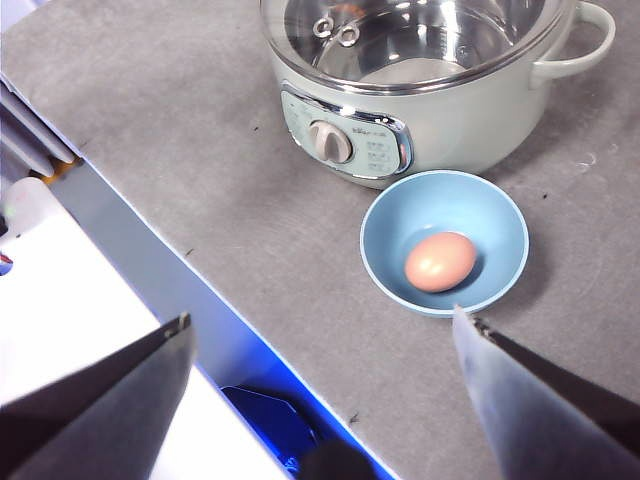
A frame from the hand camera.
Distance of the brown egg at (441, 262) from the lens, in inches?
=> 13.3
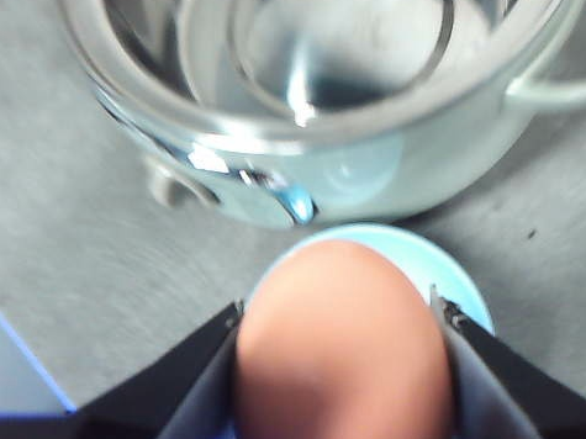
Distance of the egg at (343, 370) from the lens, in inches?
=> 3.8
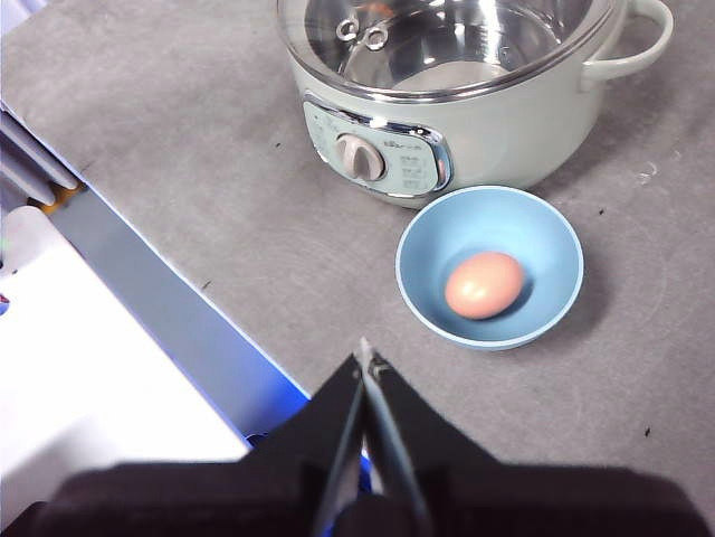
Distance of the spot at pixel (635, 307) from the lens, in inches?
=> 13.9
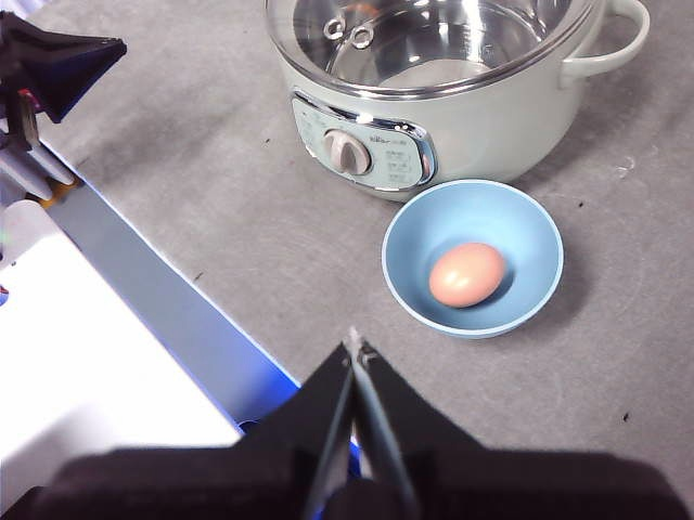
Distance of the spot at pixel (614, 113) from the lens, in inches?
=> 16.9
